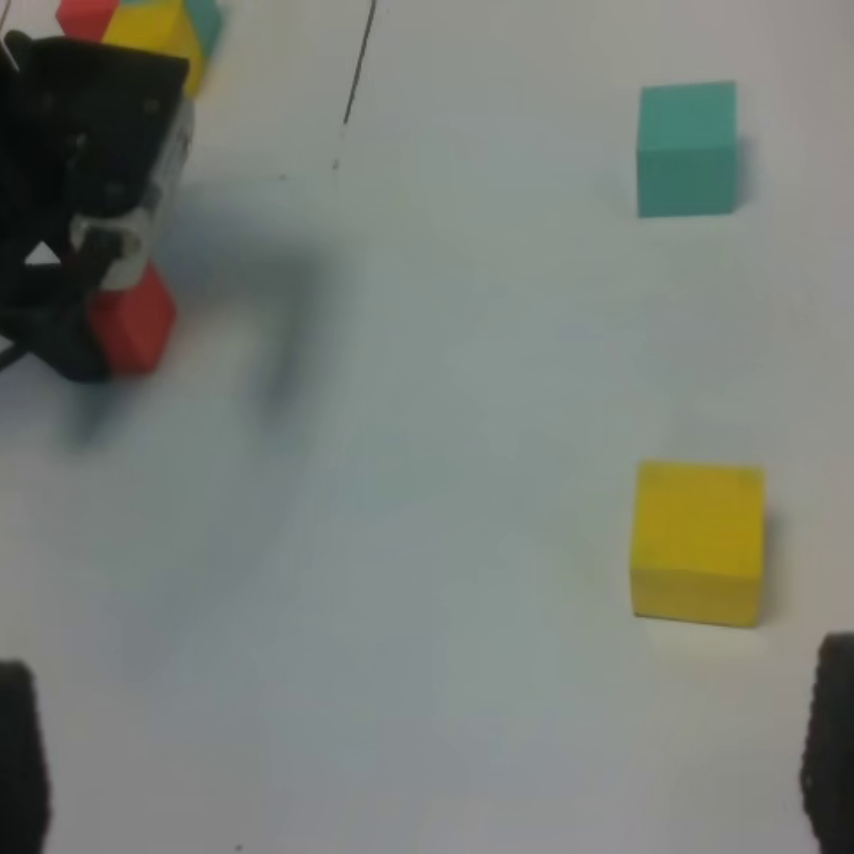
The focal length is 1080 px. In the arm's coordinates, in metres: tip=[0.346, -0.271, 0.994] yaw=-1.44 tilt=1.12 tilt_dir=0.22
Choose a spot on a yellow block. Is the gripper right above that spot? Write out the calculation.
Yellow block: pixel (698, 534)
Going straight down, the gripper lands: below the picture
Error right in the picture ≈ 0.074 m
Error up in the picture ≈ 0.147 m
Picture right, in the arm's axes = (cos(yaw), sin(yaw)) = (cos(-1.44), sin(-1.44)) = (0.130, -0.991)
Picture up, in the arm's axes = (-sin(yaw), cos(yaw)) = (0.991, 0.130)
Move = error right × picture right + error up × picture up = 0.074 × (0.130, -0.991) + 0.147 × (0.991, 0.130) = (0.155, -0.054) m
Goal = tip + move = (0.346, -0.271) + (0.155, -0.054) = (0.501, -0.325) m
Distance to move = √(0.155² + (-0.054)²) = 0.164 m
Lined up (within 0.02 m)? 0.164 ≥ 0.02, so no
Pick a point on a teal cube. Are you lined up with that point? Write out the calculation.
Teal cube: pixel (689, 123)
Going straight down, the gripper lands: below the picture
Error right in the picture ≈ 0.108 m
Error up in the picture ≈ 0.336 m
Picture right, in the arm's axes = (cos(yaw), sin(yaw)) = (cos(-1.44), sin(-1.44)) = (0.130, -0.991)
Picture up, in the arm's axes = (-sin(yaw), cos(yaw)) = (0.991, 0.130)
Move = error right × picture right + error up × picture up = 0.108 × (0.130, -0.991) + 0.336 × (0.991, 0.130) = (0.347, -0.063) m
Goal = tip + move = (0.346, -0.271) + (0.347, -0.063) = (0.693, -0.334) m
Distance to move = √(0.347² + (-0.063)²) = 0.353 m
Lined up (within 0.02 m)? 0.353 ≥ 0.02, so no
